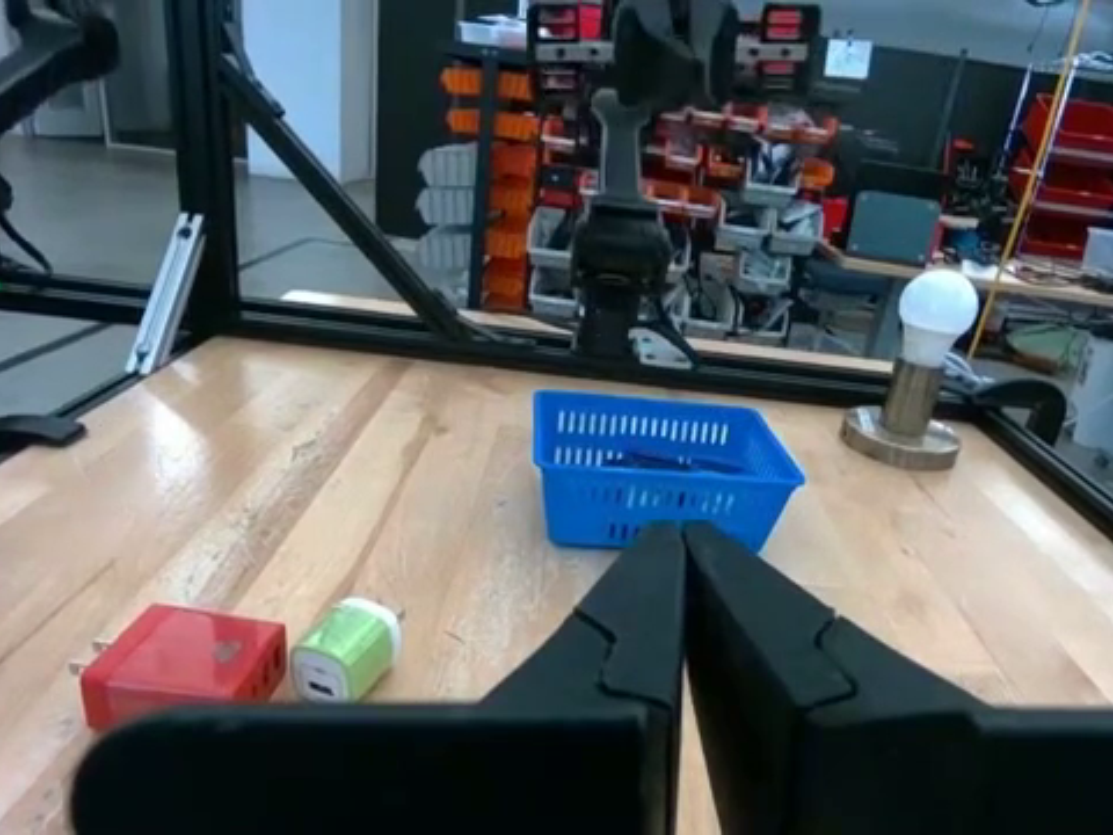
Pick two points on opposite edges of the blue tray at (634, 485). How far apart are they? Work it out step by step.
Actual size ≈ 15.0 cm
Edge pixels: (539, 467), (801, 474)
Apparent size = sqrt((801 - 539)^2 + (474 - 467)^2) = 262 px
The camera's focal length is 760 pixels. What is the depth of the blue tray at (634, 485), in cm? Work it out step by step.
Depth = focal length * actual size / apparent size = 760 * 15.0 / 262 = 43.5 cm
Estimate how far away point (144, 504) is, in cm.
41.9
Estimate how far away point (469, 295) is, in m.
2.598
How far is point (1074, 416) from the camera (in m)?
3.072
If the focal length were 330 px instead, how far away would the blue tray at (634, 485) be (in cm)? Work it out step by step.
Depth = focal length * actual size / apparent size = 330 * 15.0 / 262 = 18.9 cm
